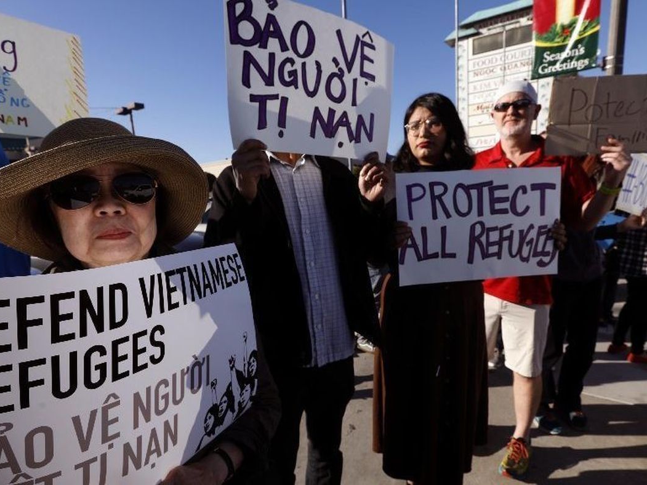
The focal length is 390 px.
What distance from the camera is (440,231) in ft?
6.46

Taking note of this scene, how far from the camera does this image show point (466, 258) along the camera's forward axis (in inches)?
77.5

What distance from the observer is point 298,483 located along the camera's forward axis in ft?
7.93

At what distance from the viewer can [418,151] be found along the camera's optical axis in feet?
6.67

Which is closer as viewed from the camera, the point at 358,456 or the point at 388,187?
the point at 388,187

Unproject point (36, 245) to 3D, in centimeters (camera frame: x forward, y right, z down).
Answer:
(107, -79, 1)

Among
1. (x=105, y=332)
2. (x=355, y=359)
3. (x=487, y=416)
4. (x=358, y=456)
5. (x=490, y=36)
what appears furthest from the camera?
(x=490, y=36)

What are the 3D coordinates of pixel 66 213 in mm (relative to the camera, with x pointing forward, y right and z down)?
(947, -624, -69)

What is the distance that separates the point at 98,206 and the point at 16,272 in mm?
1175

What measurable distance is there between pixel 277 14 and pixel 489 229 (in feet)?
4.61

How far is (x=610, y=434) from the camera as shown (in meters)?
2.75

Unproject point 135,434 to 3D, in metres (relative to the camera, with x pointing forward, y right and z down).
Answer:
(0.83, -0.40, 0.41)

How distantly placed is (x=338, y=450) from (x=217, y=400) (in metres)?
1.16

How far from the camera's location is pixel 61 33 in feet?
7.15

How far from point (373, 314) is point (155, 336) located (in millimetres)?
1173

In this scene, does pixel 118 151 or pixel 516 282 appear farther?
pixel 516 282

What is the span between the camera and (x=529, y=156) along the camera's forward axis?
86.1 inches

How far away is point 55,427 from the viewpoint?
2.44 ft

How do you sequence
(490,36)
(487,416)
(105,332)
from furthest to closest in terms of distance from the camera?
(490,36) → (487,416) → (105,332)

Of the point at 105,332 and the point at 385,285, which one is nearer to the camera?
the point at 105,332

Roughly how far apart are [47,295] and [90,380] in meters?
0.19

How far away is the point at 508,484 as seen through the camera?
2.31 meters

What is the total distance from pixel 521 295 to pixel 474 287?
351 mm
